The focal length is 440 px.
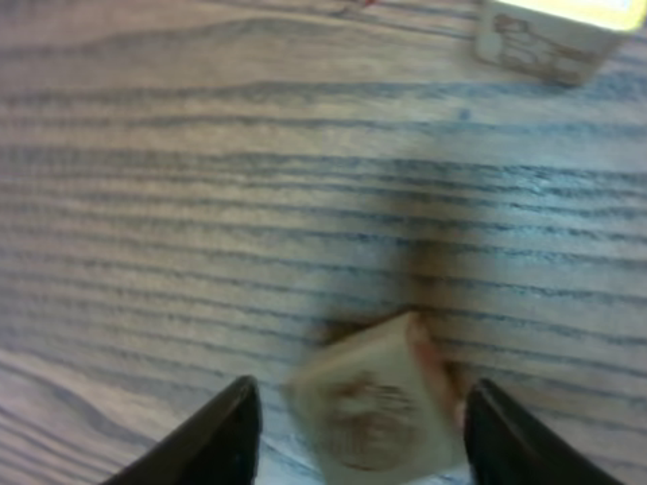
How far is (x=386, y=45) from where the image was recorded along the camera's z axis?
120 mm

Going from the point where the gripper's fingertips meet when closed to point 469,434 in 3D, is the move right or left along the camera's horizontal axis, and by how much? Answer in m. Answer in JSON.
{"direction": "right", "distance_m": 0.023}

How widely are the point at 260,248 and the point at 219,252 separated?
1.3 centimetres

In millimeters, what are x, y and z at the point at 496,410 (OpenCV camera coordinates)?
(30, 29, 74)

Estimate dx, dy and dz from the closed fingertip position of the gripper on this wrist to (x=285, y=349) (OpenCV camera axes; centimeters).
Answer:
(-1.9, -0.4, 3.2)

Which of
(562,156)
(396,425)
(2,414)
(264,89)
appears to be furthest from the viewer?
(2,414)

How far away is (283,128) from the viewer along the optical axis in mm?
128

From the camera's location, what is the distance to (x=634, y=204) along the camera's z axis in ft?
0.34

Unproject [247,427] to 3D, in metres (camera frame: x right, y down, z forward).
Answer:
(-0.015, 0.036, 0.087)

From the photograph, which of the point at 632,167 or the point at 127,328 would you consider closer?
the point at 632,167

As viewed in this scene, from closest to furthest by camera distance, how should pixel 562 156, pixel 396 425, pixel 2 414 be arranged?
1. pixel 396 425
2. pixel 562 156
3. pixel 2 414

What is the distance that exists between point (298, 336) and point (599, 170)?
92 millimetres

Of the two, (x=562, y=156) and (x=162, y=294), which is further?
(x=162, y=294)

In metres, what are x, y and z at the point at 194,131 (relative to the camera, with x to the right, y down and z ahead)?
(-0.038, -0.034, 0.135)

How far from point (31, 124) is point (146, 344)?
0.08 meters

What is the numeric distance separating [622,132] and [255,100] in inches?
3.93

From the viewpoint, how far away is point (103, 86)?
0.14m

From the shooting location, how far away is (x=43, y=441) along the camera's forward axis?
0.15 m

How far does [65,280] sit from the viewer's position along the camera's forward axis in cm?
14.7

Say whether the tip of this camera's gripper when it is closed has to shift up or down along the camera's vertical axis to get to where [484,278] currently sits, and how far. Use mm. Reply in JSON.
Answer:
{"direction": "up", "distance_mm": 25}

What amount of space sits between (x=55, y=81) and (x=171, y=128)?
46 mm

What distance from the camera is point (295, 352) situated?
0.13 m

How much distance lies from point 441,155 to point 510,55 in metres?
0.03

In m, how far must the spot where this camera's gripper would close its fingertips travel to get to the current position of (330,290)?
0.04

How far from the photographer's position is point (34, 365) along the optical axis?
0.15 meters

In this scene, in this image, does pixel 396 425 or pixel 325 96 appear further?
pixel 325 96

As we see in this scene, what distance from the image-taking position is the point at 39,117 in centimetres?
15.0
